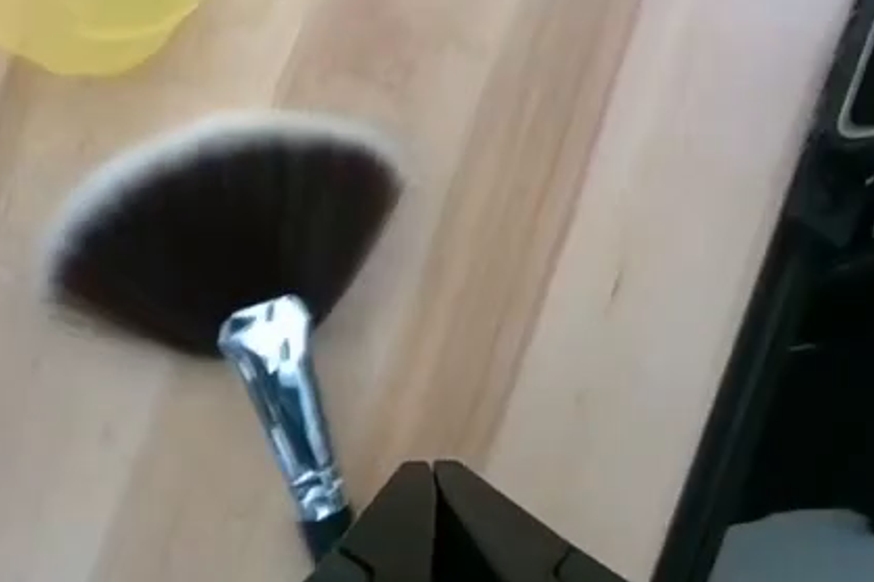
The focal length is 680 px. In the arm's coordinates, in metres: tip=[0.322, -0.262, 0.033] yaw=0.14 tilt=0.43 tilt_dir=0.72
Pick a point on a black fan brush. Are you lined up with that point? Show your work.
Black fan brush: pixel (230, 234)
Going straight down, the gripper lands at: (346, 433)
Gap right in the image ≈ -0.024 m
Gap up in the image ≈ 0.043 m
Image right, in the arm's axes = (cos(yaw), sin(yaw)) = (cos(0.14), sin(0.14)) = (0.990, 0.140)
Image up, in the arm's axes = (-sin(yaw), cos(yaw)) = (-0.140, 0.990)
Move = gap right * image right + gap up * image up = -0.024 * (0.990, 0.140) + 0.043 * (-0.140, 0.990) = (-0.030, 0.039) m
Goal = tip + move = (0.322, -0.262) + (-0.030, 0.039) = (0.292, -0.223) m
Length of the move = sqrt((-0.030)^2 + 0.039^2) = 0.049 m
Lined up (within 0.02 m)? 0.049 >= 0.02, so no
